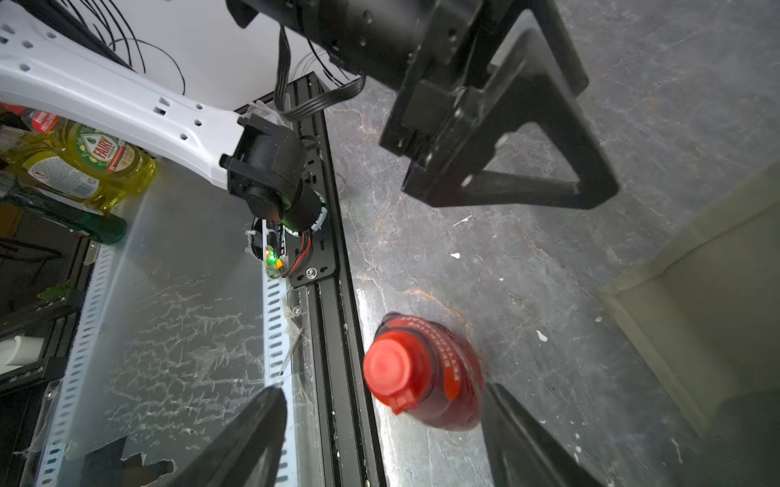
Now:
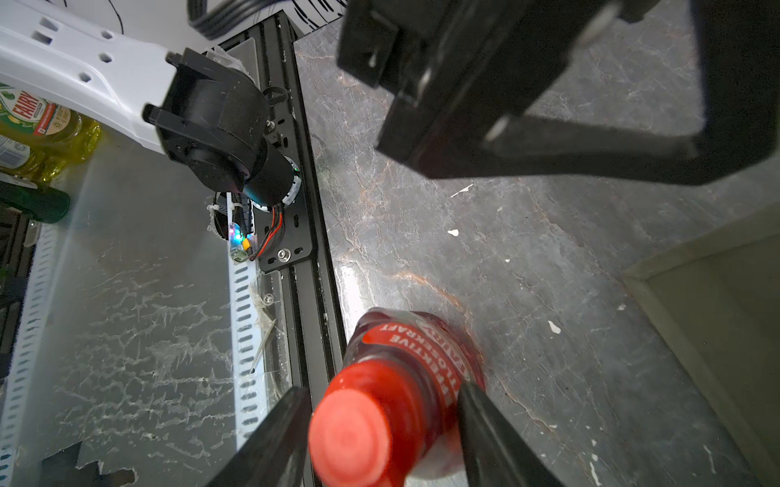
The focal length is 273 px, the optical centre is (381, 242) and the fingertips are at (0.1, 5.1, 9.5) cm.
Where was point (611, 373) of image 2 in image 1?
[591, 376]
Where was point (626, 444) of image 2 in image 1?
[604, 437]
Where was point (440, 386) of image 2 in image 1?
[444, 360]
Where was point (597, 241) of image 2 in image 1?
[576, 263]
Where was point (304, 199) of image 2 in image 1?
[329, 226]
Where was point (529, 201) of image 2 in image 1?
[519, 229]
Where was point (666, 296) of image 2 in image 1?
[634, 310]
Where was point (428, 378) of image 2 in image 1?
[435, 351]
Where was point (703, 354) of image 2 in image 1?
[667, 359]
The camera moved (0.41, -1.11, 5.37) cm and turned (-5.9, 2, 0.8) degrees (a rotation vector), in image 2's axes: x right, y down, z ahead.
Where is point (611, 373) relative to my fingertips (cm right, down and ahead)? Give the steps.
In image 1: (591, 376)
Lens distortion: small
Corrected for the turn = (591, 376) rotated by (5.9, -2, -0.8) degrees = (569, 337)
Disparity in x = 569 - 611 = -42 px
Pixels from centre = 569 - 381 = 188 px
Depth = (focal length · move right - pixels from centre · move ahead) / disparity = (273 · 0.41 - 188 · 5.37) / (-42) = (111.93 - 1009.56) / (-42) = -897.63 / (-42) = 21.4 cm
Right of the camera ≈ 18.1 cm
Down from the camera ≈ 9.7 cm
From the fingertips = (right, down, depth) - fingertips = (18.1, 9.7, 21.4) - (0.1, 5.1, 9.5) = (18.0, 4.6, 11.9) cm
Is that point where the fingertips would close? no
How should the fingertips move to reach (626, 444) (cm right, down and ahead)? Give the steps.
In image 1: (604, 437)
Lens distortion: small
Corrected for the turn = (604, 437) rotated by (5.9, -2, -0.8) degrees = (578, 390)
Disparity in y = 390 - 444 = -54 px
Pixels from centre = 390 - 242 = 148 px
Depth = (focal length · move down - pixels from centre · move ahead) / disparity = (273 · (-1.11) - 148 · 5.37) / (-54) = (-303.03 - 794.76) / (-54) = -1097.79 / (-54) = 20.3 cm
Right of the camera ≈ 18.2 cm
Down from the camera ≈ 14.0 cm
From the fingertips = (right, down, depth) - fingertips = (18.2, 14.0, 20.3) - (0.1, 5.1, 9.5) = (18.1, 8.9, 10.8) cm
Is that point where the fingertips would close? no
